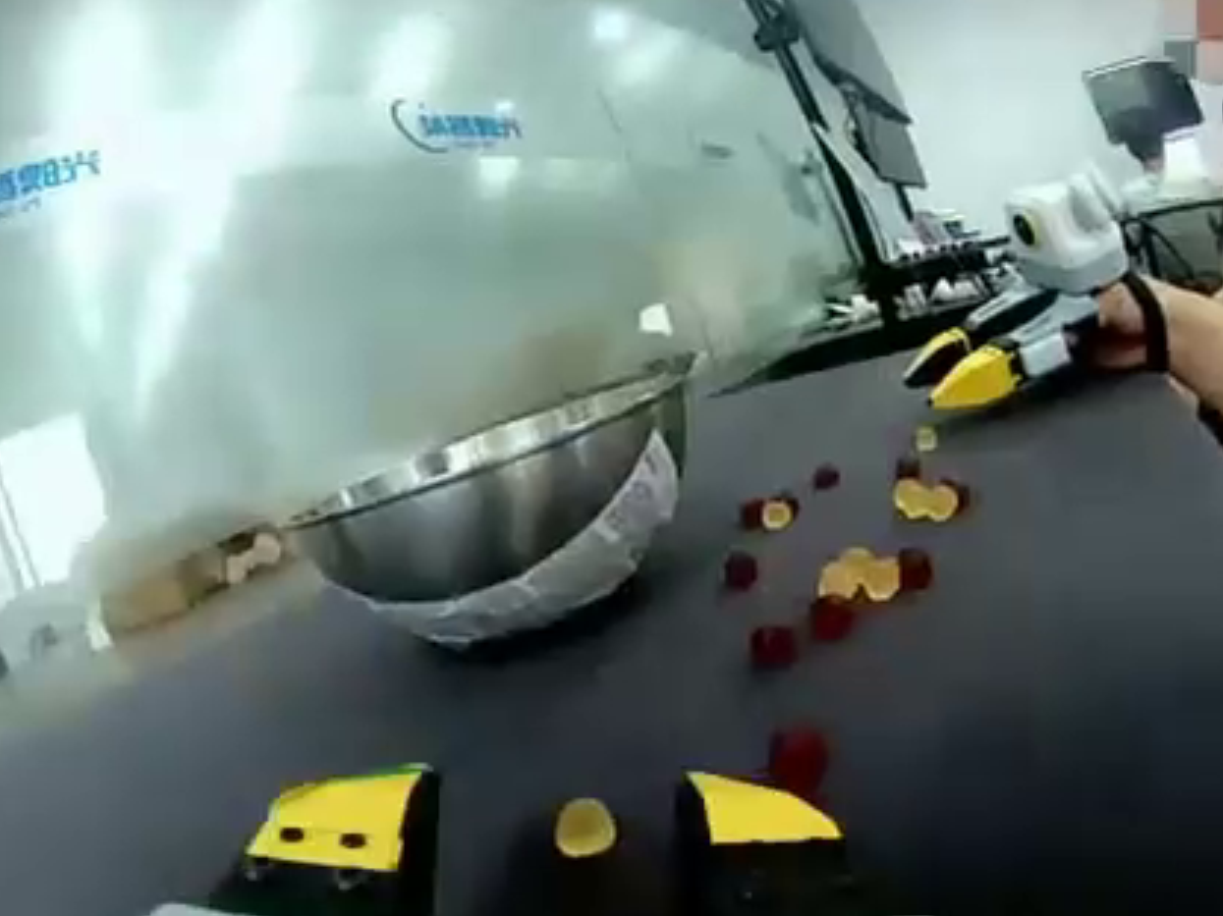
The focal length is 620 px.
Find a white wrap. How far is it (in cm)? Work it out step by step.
Pixel: (573, 581)
Edge pixels: (411, 632), (675, 488)
Apparent size = sqrt((675 - 411)**2 + (632 - 488)**2) = 301 px
True size ~ 12.8 cm
Depth = focal length * true size / apparent size = 620 * 12.8 / 301 = 26.4 cm
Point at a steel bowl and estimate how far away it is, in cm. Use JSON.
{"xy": [505, 490], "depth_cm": 21.8}
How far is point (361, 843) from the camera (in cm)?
8.2
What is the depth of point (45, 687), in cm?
43.6
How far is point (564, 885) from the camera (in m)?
0.125
